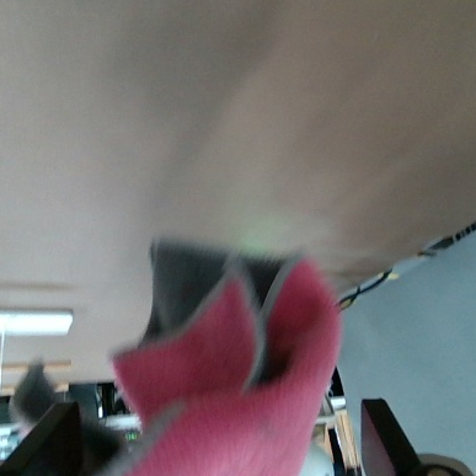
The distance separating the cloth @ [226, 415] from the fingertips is 12 millimeters.
